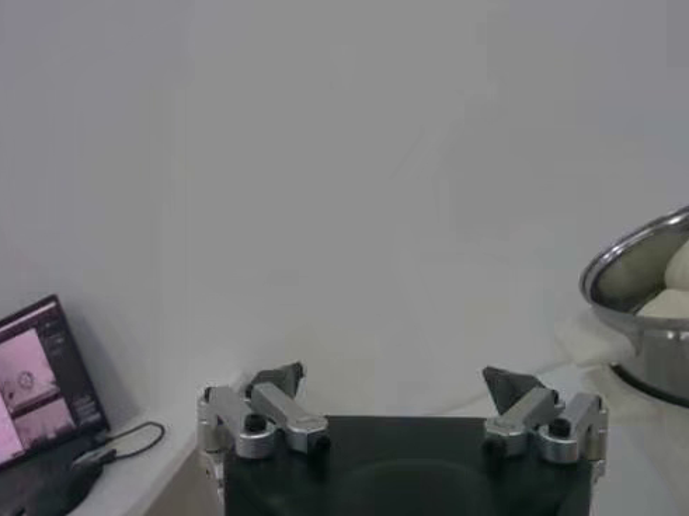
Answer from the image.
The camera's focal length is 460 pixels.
Q1. If I'm looking through this camera, how far away is the point at (319,326)? No need to be exact.
A1. 78 centimetres.

Q2. How much distance separates the camera from the point at (173,122)? No need to be exact.
A2. 75 centimetres.

Q3. What's the distance from my viewpoint to the point at (550,288)? No need to be exact.
A3. 70 centimetres.

Q4. how far the point at (222,187) from the point at (173,122)
No need to be exact.
A4. 13 centimetres.

Q5. How far are the point at (330,206) and the point at (550,288) from each other? No need to be exact.
A5. 37 centimetres.

Q6. Estimate how far the point at (24,124) lies from the point at (319,326) in the physical scene. No need to be exact.
A6. 59 centimetres.

Q7. Please tell me the depth of the point at (6,115) as seen from the camera. No need to be exact.
A7. 79 centimetres.

